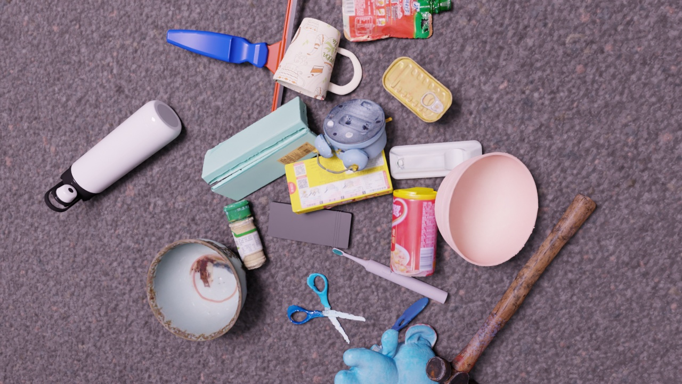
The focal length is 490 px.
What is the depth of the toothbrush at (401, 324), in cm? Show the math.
Edges: (372, 349), (427, 297)
Real size across the line of sight ~ 11.8 cm
Size in the image = sqrt((427 - 372)**2 + (349 - 297)**2) = 76 px
Distance = focal length * real size / size in the image = 490 * 11.8 / 76 = 76.1 cm
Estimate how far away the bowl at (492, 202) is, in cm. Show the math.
Edges: (487, 153), (487, 266)
Real size across the line of sight ~ 15.7 cm
Size in the image = 266 - 153 = 113 px
Distance = focal length * real size / size in the image = 490 * 15.7 / 113 = 68.1 cm
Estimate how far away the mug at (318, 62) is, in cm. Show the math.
Edges: (288, 46), (360, 81)
Real size across the line of sight ~ 11.8 cm
Size in the image = sqrt((360 - 288)**2 + (81 - 46)**2) = 80 px
Distance = focal length * real size / size in the image = 490 * 11.8 / 80 = 72.3 cm
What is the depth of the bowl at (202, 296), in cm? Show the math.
Edges: (196, 238), (196, 341)
Real size across the line of sight ~ 16.4 cm
Size in the image = 341 - 238 = 103 px
Distance = focal length * real size / size in the image = 490 * 16.4 / 103 = 78.0 cm
